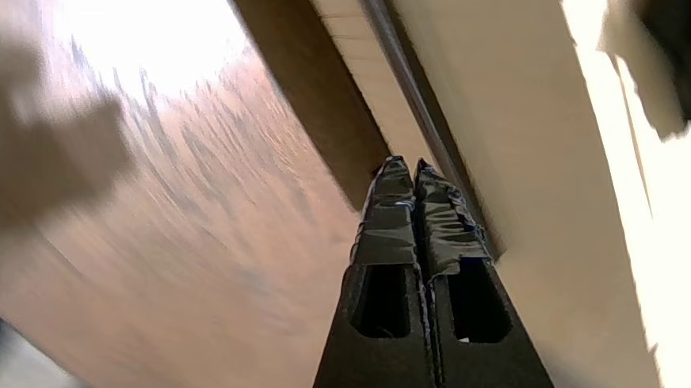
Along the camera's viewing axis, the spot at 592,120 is 0.245 m out.
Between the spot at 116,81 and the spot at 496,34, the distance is 0.426 m.
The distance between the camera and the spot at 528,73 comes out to 0.260 m.
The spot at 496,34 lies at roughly 0.262 m from the camera.
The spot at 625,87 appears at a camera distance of 0.242 m.
